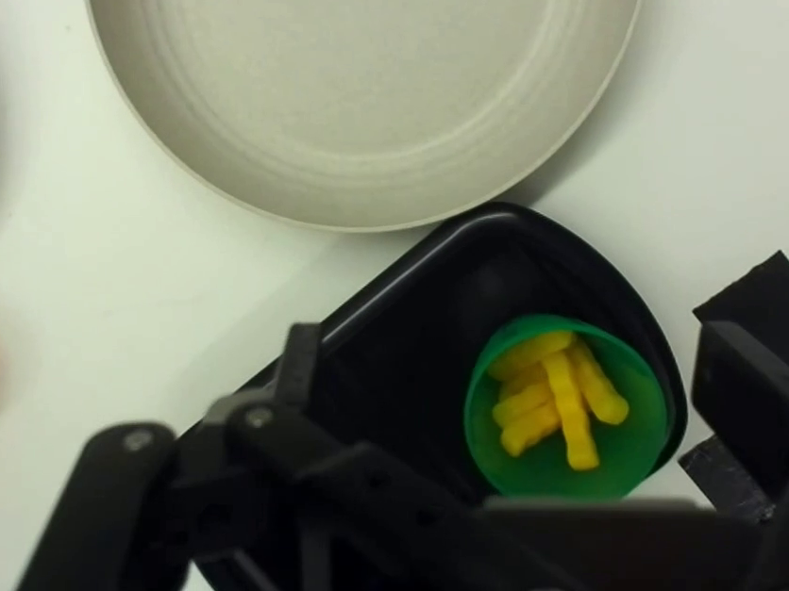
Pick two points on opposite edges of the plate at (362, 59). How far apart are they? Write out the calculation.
True size ≈ 22.3 cm
Edge pixels: (112, 73), (612, 73)
Size in the image = 612 - 112 = 500 px
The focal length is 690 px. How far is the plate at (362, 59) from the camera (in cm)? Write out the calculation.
Depth = focal length · true size / size in the image = 690 · 22.3 / 500 = 30.8 cm
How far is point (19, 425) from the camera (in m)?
0.390
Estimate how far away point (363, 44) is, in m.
0.333
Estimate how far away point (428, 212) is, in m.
0.318
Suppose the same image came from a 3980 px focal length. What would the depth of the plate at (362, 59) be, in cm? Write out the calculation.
Depth = focal length · true size / size in the image = 3980 · 22.3 / 500 = 177.5 cm
